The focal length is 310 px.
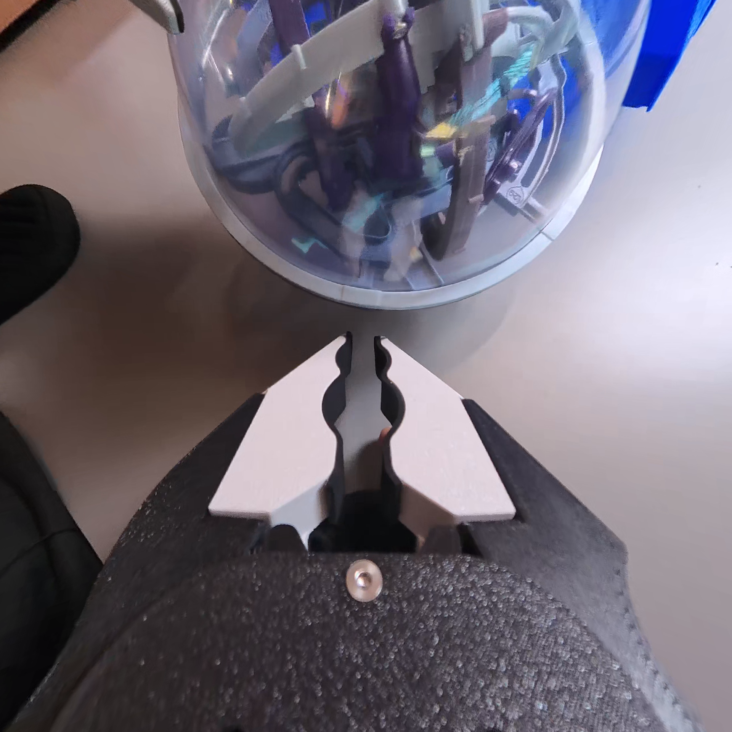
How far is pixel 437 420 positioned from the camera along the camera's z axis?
8.6 centimetres

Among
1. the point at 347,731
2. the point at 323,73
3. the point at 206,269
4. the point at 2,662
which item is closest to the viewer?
the point at 347,731

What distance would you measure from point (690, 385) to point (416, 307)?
13.7 cm

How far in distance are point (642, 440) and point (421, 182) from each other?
0.489 ft

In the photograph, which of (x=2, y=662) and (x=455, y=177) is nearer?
(x=455, y=177)

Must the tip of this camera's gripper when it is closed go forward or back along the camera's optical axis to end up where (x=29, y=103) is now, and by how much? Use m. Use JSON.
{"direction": "forward", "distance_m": 0.215}

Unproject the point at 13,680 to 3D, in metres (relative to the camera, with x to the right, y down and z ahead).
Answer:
(-0.151, 0.135, 0.132)

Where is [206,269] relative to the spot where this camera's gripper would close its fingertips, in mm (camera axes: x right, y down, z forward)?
(-118, -57, 74)

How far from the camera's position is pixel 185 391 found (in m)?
0.197

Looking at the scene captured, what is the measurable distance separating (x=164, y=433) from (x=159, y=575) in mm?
164

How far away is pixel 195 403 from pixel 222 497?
14.8 cm

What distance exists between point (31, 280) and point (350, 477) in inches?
11.81

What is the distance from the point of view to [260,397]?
95 millimetres

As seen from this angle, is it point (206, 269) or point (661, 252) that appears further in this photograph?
point (206, 269)

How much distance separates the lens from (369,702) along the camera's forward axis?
38 mm

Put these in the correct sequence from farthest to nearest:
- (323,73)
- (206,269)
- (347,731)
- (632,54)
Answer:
(206,269) → (632,54) → (323,73) → (347,731)

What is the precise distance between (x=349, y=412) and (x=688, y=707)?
0.556 ft

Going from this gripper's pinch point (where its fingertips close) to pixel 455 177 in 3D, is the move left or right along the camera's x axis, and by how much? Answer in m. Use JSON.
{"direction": "right", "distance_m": 0.023}

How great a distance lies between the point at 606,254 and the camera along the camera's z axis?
16.9 cm

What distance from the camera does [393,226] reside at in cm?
9.1

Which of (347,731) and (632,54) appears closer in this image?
(347,731)

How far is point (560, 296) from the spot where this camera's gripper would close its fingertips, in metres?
0.109

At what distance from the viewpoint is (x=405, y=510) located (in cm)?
7.3

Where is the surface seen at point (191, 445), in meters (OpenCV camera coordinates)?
(-0.104, 0.048, 0.184)

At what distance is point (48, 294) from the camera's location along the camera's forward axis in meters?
0.253

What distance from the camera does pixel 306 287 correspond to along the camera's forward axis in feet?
0.365

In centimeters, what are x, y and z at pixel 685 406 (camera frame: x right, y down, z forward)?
(14.5, 1.9, 13.9)
